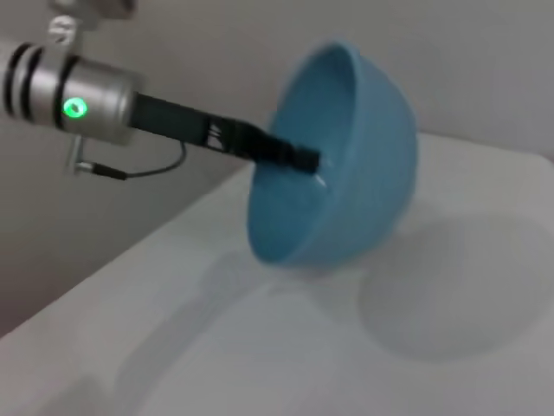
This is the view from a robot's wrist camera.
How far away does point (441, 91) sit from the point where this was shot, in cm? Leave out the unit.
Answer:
53.5
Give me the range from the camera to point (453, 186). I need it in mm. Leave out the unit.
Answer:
521
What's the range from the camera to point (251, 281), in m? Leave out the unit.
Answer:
0.537
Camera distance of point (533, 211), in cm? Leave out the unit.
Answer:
45.1
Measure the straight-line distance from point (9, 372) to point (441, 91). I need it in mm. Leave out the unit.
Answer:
565
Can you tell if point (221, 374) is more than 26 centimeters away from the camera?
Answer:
Yes
